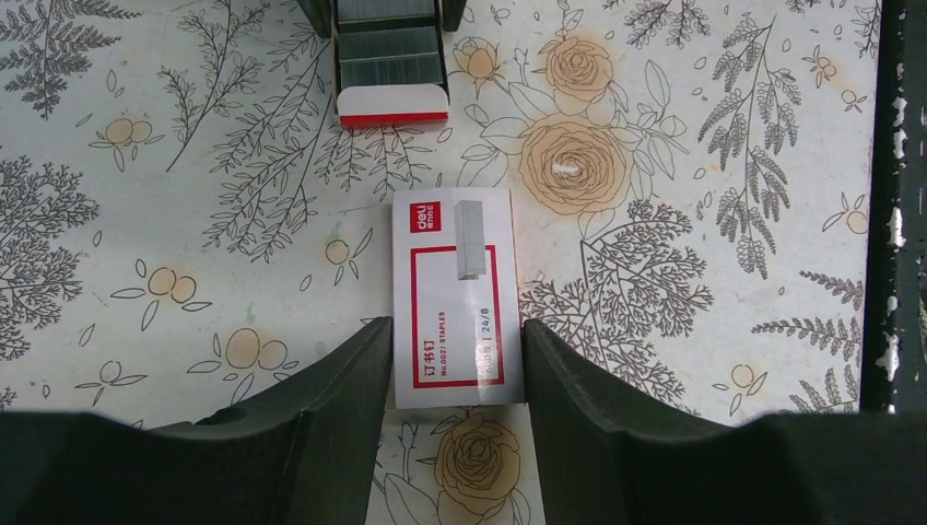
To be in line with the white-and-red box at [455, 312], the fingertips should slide 0.1 cm to the left.
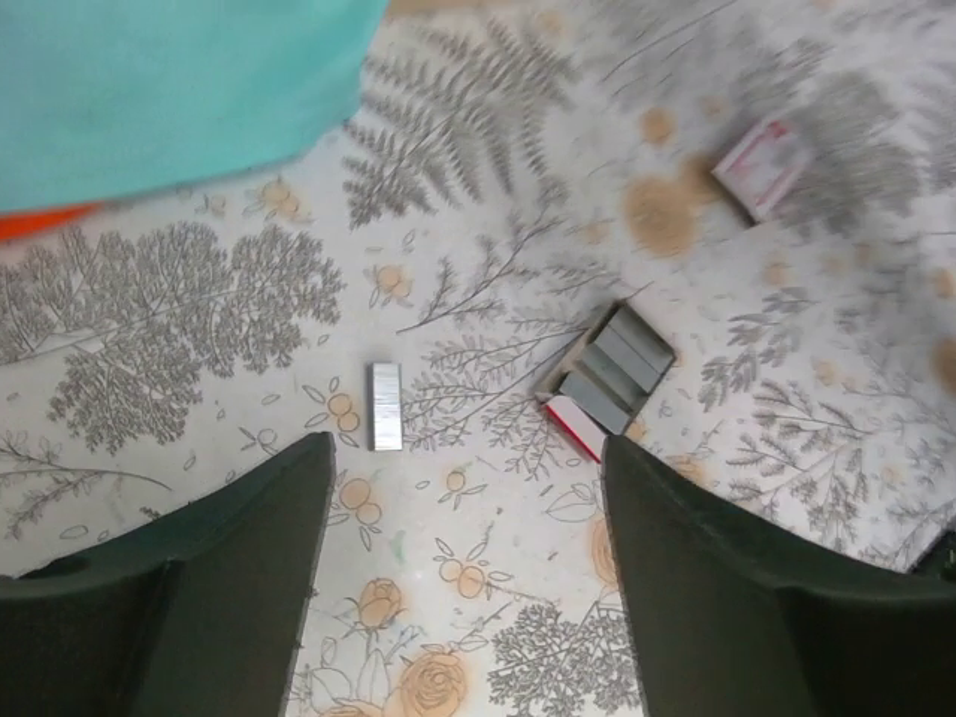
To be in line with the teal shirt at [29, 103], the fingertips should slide 15.1 cm to the left.
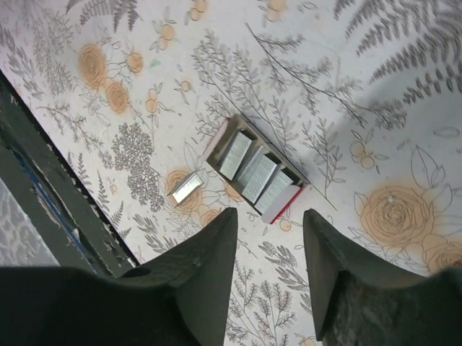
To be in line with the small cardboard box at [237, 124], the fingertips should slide 2.3 cm to the left.
